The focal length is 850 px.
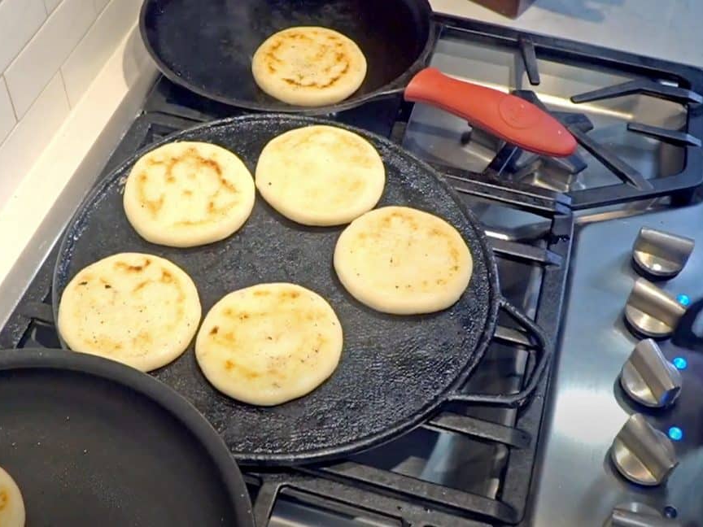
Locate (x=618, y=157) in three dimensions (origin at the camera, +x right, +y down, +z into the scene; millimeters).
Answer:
(365, -145, 1163)

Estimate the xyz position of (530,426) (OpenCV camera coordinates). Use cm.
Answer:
(18, 16, 85)

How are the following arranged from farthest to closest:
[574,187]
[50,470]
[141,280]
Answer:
[574,187]
[141,280]
[50,470]

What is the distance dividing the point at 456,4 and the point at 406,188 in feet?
1.45

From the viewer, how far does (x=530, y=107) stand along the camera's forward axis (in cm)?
107

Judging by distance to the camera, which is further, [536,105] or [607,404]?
[536,105]

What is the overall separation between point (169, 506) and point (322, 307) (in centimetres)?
27

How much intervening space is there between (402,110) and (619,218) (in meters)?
0.32

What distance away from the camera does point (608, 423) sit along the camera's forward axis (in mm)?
875

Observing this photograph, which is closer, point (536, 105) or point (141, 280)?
point (141, 280)

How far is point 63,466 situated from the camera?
0.77 metres

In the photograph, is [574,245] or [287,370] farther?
[574,245]

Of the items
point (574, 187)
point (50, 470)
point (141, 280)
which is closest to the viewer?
point (50, 470)

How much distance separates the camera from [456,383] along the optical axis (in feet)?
2.86

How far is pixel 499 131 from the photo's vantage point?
41.8 inches

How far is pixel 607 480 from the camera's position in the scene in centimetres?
83

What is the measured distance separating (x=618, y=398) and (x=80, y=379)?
541 millimetres

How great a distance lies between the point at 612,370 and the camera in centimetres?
92

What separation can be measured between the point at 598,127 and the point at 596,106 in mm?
40

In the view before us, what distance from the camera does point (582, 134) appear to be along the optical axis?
1.13m

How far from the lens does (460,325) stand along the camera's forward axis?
928 millimetres

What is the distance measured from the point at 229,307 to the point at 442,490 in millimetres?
293

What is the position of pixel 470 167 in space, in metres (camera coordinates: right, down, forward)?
(0.16, -0.13, 1.17)
